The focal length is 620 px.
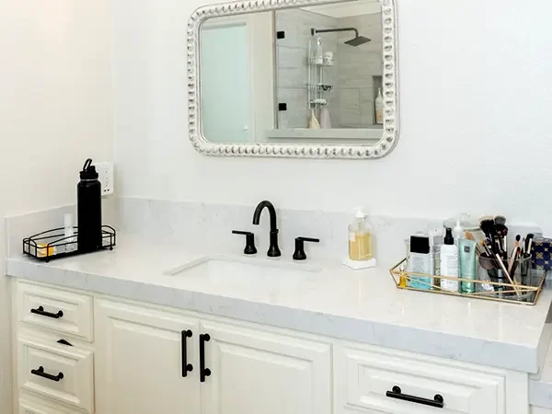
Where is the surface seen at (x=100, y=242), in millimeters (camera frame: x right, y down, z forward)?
(-620, 125, 2188)

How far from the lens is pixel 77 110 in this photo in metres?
2.31

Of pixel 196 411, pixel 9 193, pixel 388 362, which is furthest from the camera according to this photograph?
pixel 9 193

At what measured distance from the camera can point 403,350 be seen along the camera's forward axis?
1400 millimetres

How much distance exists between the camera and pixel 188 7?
2.25m

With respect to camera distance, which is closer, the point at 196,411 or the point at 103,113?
the point at 196,411

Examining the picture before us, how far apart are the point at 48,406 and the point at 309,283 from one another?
1001 millimetres

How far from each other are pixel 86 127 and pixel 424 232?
132cm

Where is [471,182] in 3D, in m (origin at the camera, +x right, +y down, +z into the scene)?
(0.57, -0.07, 1.81)

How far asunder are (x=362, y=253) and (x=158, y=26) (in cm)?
116

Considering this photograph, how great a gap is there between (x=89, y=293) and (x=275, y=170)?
2.40 ft

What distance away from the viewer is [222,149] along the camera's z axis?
2203 mm

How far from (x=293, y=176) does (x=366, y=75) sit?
0.42 m

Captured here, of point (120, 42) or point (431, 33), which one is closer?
point (431, 33)

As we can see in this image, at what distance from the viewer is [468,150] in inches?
71.2

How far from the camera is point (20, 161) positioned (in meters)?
2.09

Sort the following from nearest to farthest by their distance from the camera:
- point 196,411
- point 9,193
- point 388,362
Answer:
1. point 388,362
2. point 196,411
3. point 9,193

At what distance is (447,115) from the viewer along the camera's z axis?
1828 millimetres

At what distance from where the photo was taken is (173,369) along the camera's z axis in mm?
1746

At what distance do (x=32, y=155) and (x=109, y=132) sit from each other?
386mm

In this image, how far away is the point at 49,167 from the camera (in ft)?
7.22

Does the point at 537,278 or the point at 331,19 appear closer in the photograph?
the point at 537,278

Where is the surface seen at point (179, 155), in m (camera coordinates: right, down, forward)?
(-0.36, -0.19, 2.33)
